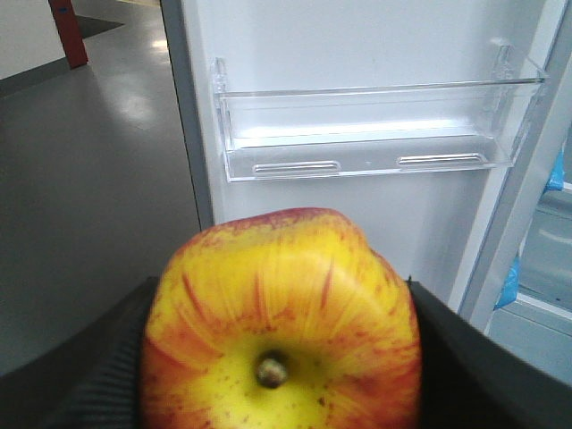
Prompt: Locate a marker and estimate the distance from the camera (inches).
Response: I don't see a marker.

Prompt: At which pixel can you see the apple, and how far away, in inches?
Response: [281, 313], 3.5 inches

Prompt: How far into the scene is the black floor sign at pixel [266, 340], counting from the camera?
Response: I don't see a black floor sign.

